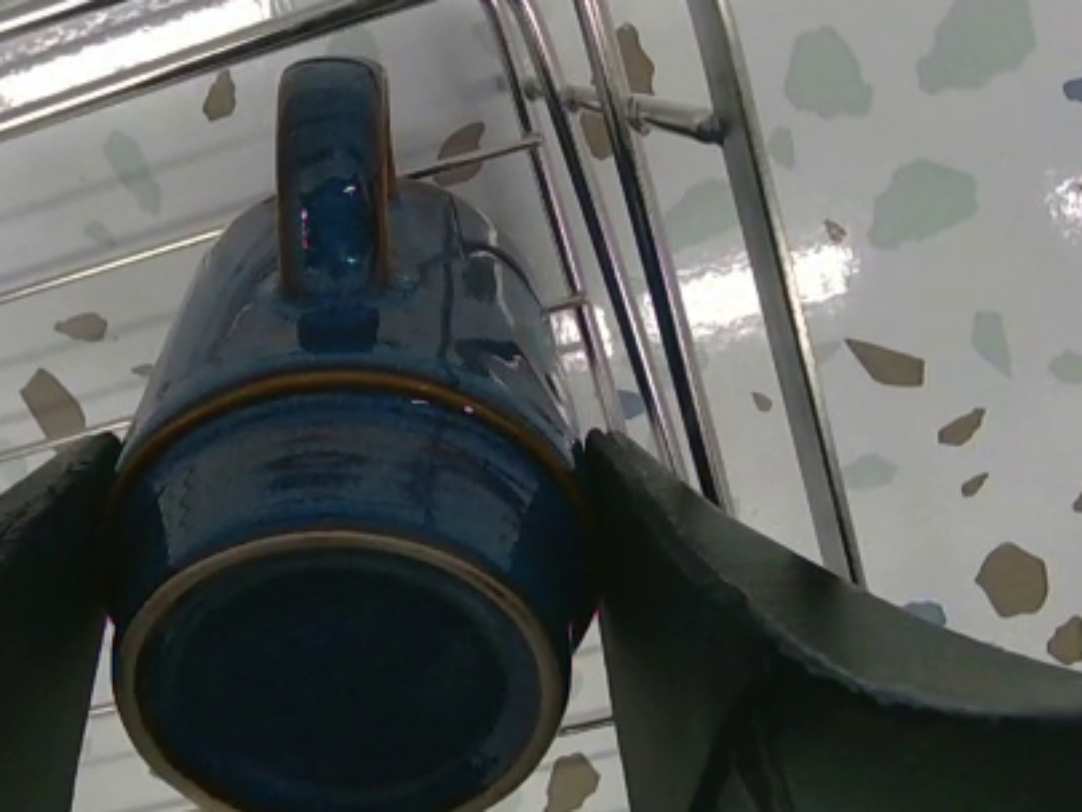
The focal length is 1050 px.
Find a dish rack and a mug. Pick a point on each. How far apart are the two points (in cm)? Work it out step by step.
Dish rack: at (589, 212), depth: about 20.5 cm
Mug: at (351, 514), depth: about 10.5 cm
Difference across the image: about 5.4 cm
Depth difference = 20.5 - 10.5 = 10.0 cm
Distance = sqrt(difference across the image^2 + depth difference^2) = sqrt(5.4^2 + 10.0^2) = 11.4 cm
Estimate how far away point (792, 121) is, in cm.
19.9
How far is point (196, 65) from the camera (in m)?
0.195
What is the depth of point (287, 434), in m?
0.113
